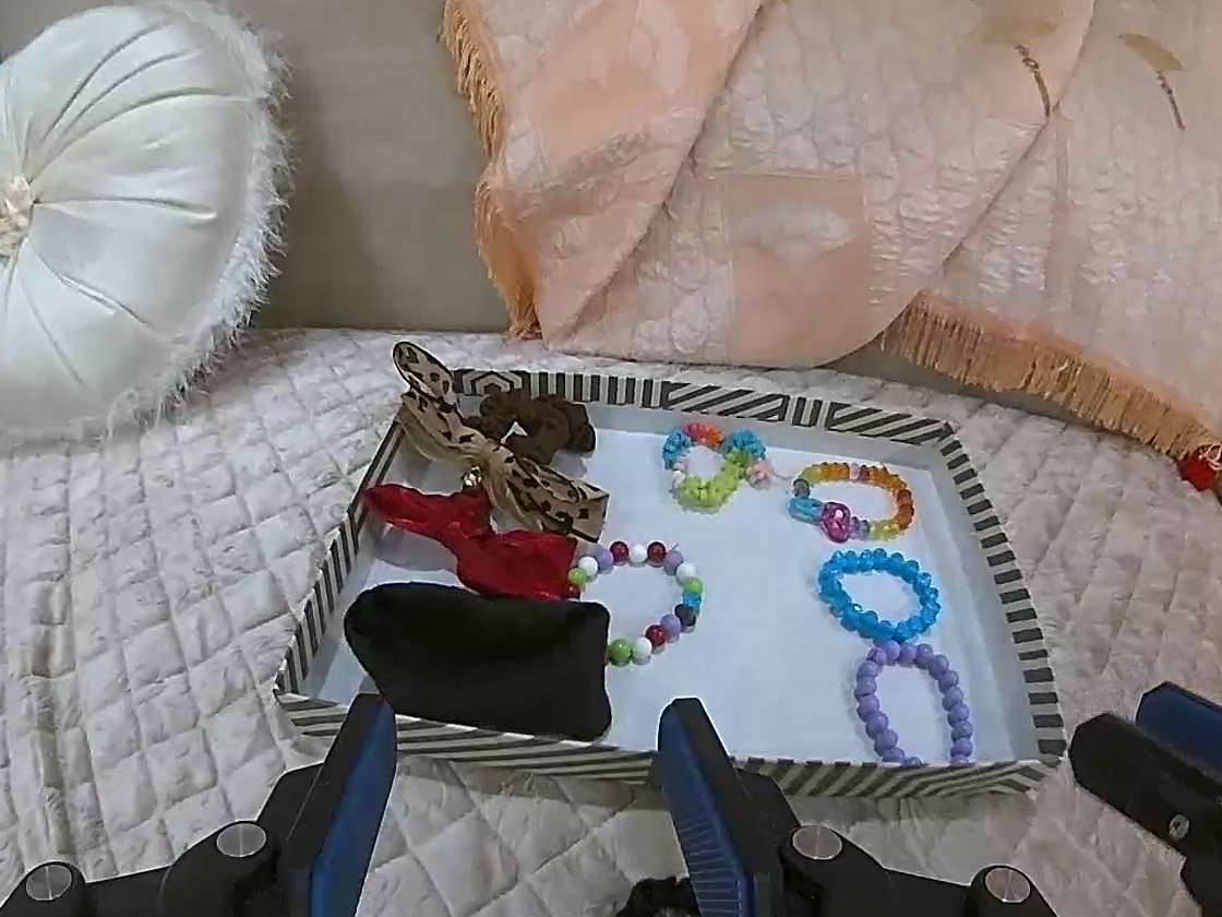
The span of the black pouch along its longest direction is four inches.
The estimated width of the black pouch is two inches.
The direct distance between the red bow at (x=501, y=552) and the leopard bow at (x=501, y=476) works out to two inches.
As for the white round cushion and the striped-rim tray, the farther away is the white round cushion.
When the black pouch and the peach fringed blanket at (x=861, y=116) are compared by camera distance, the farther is the peach fringed blanket.
